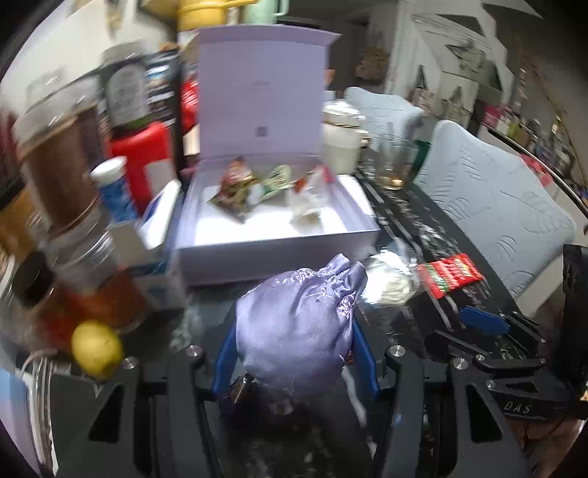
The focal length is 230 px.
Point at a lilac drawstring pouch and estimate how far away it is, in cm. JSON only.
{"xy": [294, 319], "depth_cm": 8.8}
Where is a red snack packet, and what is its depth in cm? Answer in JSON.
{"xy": [444, 276], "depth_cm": 26.8}
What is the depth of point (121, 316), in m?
0.17
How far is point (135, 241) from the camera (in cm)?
14.3
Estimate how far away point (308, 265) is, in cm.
26.0
